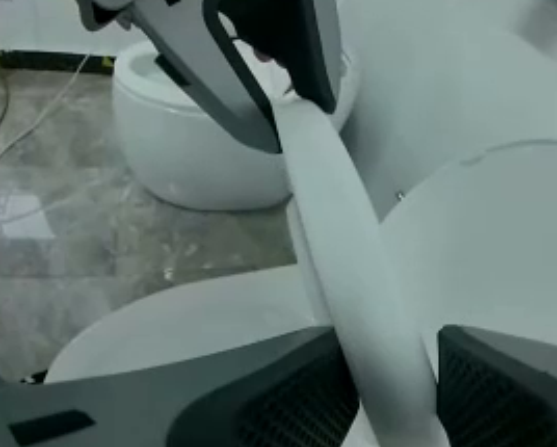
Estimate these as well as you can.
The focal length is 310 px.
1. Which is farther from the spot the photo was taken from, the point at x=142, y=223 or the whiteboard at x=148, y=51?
I don't see a whiteboard.
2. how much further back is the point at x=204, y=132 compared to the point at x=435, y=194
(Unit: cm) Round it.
Roughly 39 cm.
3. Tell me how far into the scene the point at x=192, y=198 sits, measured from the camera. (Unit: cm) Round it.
It's 104 cm away.
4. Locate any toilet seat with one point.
x=217, y=314
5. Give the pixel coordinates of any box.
No box in view, so I can't say.
